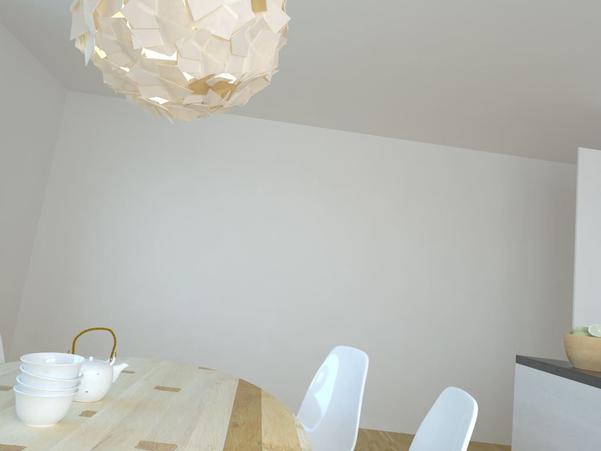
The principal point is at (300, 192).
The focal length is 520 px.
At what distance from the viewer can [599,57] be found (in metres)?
3.09

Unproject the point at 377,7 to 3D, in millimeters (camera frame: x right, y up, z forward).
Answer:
(425, 1021, 2864)

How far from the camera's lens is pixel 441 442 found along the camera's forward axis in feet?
5.11

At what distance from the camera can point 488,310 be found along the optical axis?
4889 mm

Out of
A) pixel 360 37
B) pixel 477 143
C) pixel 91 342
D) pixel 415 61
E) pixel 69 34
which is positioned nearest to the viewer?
pixel 360 37

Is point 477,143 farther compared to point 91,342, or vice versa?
point 477,143

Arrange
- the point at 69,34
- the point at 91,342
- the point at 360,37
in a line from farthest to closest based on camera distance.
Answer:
the point at 91,342
the point at 69,34
the point at 360,37

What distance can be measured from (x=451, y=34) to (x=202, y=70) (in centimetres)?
210

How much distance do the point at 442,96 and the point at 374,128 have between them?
1041 mm

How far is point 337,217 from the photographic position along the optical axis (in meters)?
4.93

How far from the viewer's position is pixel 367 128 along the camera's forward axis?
4.93 m

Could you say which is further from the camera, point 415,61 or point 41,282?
point 41,282

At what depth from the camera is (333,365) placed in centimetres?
246

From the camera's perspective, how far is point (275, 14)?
4.85 feet

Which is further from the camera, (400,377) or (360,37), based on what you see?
(400,377)

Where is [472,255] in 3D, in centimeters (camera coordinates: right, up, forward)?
(164, -60, 497)

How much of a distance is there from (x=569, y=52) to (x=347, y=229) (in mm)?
2474

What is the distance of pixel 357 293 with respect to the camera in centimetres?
482

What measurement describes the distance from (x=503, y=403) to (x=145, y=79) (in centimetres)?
463

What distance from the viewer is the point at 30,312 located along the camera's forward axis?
4.58 metres

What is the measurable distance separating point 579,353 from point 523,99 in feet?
6.99

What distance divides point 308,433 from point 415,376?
104 inches

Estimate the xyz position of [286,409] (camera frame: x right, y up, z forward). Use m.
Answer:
(-0.05, -0.74, 1.77)
